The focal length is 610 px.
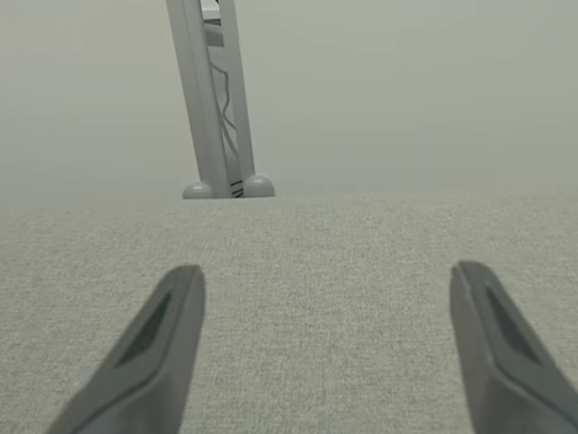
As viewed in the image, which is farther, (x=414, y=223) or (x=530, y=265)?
(x=414, y=223)

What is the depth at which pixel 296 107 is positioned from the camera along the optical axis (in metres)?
0.721

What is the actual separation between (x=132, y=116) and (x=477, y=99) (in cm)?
40.9

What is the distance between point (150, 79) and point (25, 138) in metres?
0.176

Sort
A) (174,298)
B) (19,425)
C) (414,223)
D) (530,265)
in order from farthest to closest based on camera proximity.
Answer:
(414,223) → (530,265) → (19,425) → (174,298)

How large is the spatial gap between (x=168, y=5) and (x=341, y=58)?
0.201 m

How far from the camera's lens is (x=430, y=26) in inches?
25.91

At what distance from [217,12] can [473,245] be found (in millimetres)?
435

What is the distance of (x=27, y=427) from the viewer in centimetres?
25.7

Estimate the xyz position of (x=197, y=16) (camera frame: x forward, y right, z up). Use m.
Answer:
(0.667, -0.101, 0.223)

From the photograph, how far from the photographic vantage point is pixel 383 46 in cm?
67.4

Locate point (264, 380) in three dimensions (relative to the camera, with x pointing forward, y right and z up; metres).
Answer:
(0.272, -0.010, -0.071)

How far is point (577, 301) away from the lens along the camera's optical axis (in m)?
0.309

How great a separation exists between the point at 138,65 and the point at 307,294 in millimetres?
463

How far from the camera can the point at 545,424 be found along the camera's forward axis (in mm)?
74

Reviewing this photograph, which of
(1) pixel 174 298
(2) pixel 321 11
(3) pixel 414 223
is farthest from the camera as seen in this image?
(2) pixel 321 11

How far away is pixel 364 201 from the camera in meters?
0.423

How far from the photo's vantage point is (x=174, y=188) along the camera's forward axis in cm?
77.7

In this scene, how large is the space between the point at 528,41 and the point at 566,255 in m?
0.396

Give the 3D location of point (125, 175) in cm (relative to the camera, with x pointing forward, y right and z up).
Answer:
(76.8, -20.4, 5.2)

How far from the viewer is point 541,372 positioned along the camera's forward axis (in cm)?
8.0

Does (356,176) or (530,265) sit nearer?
(530,265)
